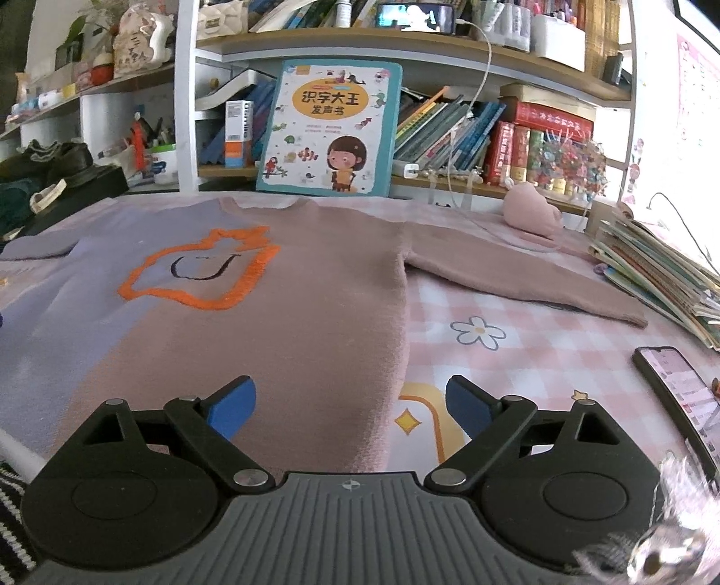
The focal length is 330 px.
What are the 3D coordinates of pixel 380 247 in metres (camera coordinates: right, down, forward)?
(0.032, -0.055, 0.345)

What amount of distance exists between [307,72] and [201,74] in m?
0.272

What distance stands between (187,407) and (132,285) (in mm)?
238

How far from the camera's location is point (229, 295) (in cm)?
25.3

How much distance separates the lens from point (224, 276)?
278mm

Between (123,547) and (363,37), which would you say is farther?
(363,37)

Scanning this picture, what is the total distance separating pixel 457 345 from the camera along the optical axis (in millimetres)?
227

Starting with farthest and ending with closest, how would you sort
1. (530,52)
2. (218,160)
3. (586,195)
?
1. (218,160)
2. (586,195)
3. (530,52)

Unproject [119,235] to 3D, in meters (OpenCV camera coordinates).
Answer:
(-0.303, -0.086, 0.363)

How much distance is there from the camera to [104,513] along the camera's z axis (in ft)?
0.122

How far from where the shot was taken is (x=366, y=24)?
49.9 cm

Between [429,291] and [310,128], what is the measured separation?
0.438 meters

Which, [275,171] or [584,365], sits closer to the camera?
[584,365]

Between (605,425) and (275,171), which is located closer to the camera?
(605,425)

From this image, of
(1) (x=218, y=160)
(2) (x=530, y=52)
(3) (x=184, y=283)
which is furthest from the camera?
(1) (x=218, y=160)

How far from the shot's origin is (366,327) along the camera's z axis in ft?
0.726

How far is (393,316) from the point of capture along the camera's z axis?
9.20 inches

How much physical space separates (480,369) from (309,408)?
0.115m

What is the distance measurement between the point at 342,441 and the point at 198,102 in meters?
0.708

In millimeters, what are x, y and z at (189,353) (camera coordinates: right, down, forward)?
(-100, 33, 193)

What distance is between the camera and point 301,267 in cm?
30.0

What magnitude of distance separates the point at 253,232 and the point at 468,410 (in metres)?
0.335

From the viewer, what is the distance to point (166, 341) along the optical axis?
20.1 centimetres
